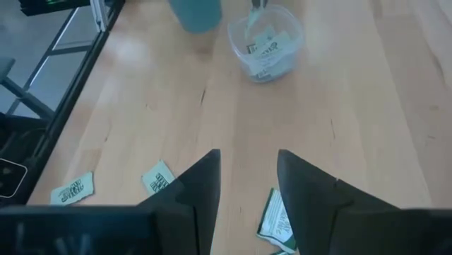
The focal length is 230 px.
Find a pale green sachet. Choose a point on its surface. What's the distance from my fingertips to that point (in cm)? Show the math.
Where the fingertips would meet: pixel (247, 165), depth ≈ 10.9 cm
Pale green sachet: pixel (74, 191), depth ≈ 29.6 cm
Ahead = object depth - fingertip depth = 29.6 - 10.9 = 18.7 cm
Right of the fingertips ≈ -20.7 cm
Down from the fingertips ≈ 6.7 cm
Total distance = √(ahead² + right² + down²) = √(18.7² + (-20.7)² + 6.7²) = 28.7 cm
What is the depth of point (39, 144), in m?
0.349
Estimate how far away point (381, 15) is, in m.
0.331
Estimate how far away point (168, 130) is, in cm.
31.5
